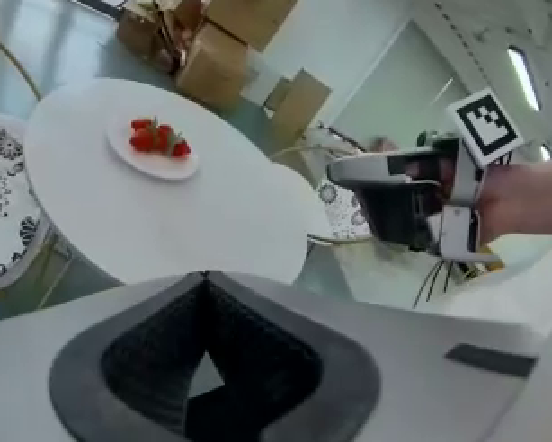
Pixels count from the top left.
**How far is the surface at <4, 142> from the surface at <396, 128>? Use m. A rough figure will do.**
5.3

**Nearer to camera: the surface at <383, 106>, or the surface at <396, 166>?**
surface at <396, 166>

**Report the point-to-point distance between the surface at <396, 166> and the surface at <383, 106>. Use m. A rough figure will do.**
4.7

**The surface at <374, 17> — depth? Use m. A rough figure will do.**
3.2

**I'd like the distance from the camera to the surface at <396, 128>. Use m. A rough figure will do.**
4.7

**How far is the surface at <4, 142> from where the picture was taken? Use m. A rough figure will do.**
0.3

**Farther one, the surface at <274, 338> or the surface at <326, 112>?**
surface at <326, 112>

